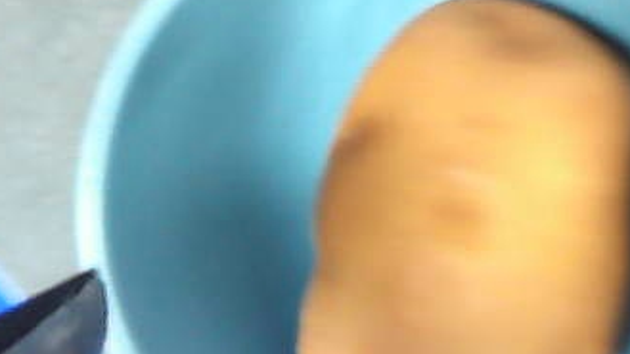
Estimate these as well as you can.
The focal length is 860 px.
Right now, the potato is 0.018 metres from the gripper tips.
